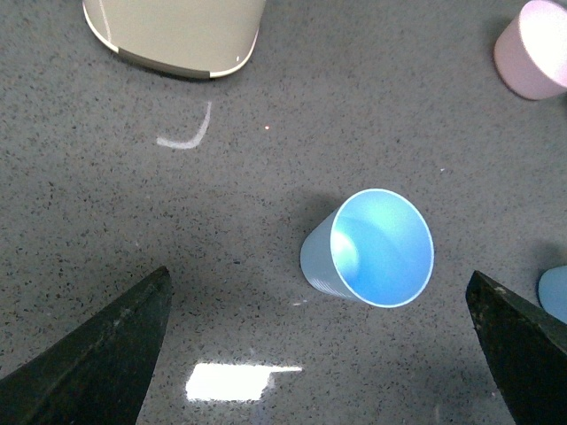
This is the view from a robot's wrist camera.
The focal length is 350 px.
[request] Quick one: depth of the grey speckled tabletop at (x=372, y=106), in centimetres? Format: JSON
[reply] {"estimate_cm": 35.8}
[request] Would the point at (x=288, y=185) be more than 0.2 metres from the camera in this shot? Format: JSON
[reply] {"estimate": true}
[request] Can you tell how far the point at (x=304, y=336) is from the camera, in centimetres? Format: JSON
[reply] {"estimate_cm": 28.1}
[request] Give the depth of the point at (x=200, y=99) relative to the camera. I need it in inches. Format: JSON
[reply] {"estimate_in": 11.8}
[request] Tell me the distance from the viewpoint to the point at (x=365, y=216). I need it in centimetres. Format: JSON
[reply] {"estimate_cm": 27.1}
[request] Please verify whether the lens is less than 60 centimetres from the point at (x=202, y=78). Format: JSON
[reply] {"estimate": true}
